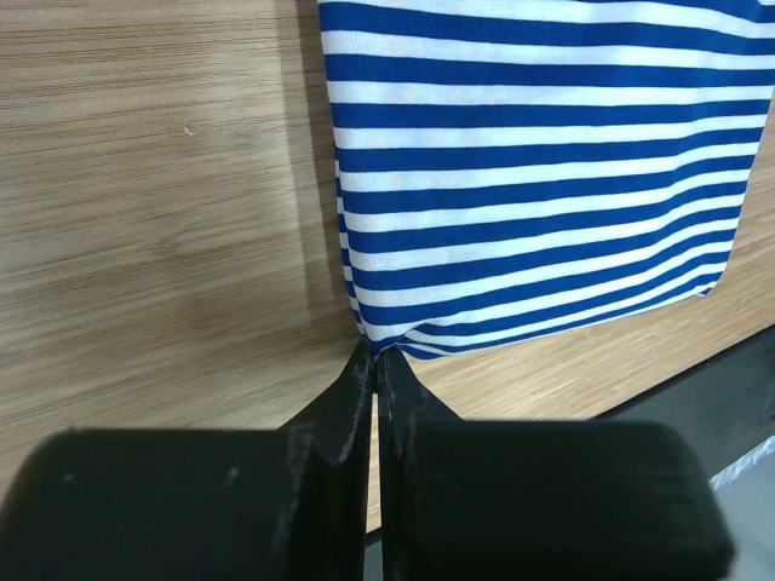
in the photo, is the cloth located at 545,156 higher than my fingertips yes
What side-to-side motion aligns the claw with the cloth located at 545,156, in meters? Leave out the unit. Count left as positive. -0.051
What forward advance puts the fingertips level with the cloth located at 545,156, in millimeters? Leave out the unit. 42
